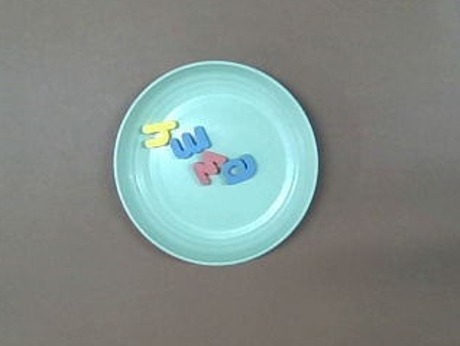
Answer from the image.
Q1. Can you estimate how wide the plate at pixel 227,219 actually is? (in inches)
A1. Around 7.8 in

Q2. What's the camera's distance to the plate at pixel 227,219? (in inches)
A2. Around 22.5 in

